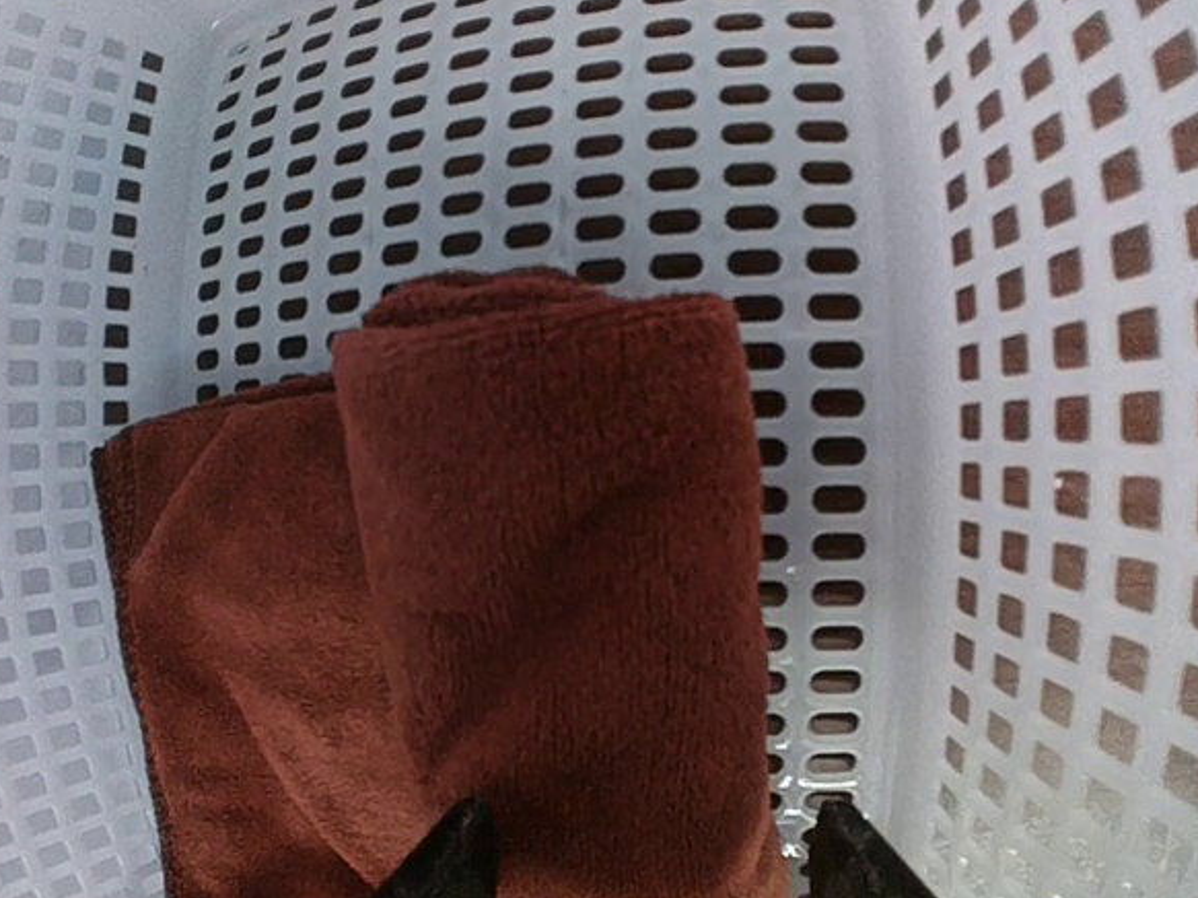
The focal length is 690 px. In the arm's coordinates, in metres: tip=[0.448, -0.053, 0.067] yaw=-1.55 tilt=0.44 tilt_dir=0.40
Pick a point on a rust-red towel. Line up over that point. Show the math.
Rust-red towel: at (429, 575)
Going straight down, the gripper lands at: (652, 838)
Gap right in the picture ≈ -0.031 m
Gap up in the picture ≈ 0.040 m
Picture right, in the arm's axes = (cos(yaw), sin(yaw)) = (cos(-1.55), sin(-1.55)) = (0.021, -1.000)
Picture up, in the arm's axes = (-sin(yaw), cos(yaw)) = (1.000, 0.021)
Move = gap right × picture right + gap up × picture up = -0.031 × (0.021, -1.000) + 0.040 × (1.000, 0.021) = (0.039, 0.032) m
New position = tip + move = (0.448, -0.053) + (0.039, 0.032) = (0.487, -0.021) m
Length of the move = √(0.039² + 0.032²) = 0.050 m
Lined up to begin with (within 0.02 m)? 0.050 ≥ 0.02, so no
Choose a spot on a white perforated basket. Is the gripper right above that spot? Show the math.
White perforated basket: at (982, 190)
Going straight down, the gripper lands at: (652, 838)
Gap right in the picture ≈ 0.053 m
Gap up in the picture ≈ 0.102 m
Picture right, in the arm's axes = (cos(yaw), sin(yaw)) = (cos(-1.55), sin(-1.55)) = (0.021, -1.000)
Picture up, in the arm's axes = (-sin(yaw), cos(yaw)) = (1.000, 0.021)
Move = gap right × picture right + gap up × picture up = 0.053 × (0.021, -1.000) + 0.102 × (1.000, 0.021) = (0.103, -0.051) m
New position = tip + move = (0.448, -0.053) + (0.103, -0.051) = (0.551, -0.104) m
Length of the move = √(0.103² + (-0.051)²) = 0.115 m
Lined up (within 0.02 m)? 0.115 ≥ 0.02, so no
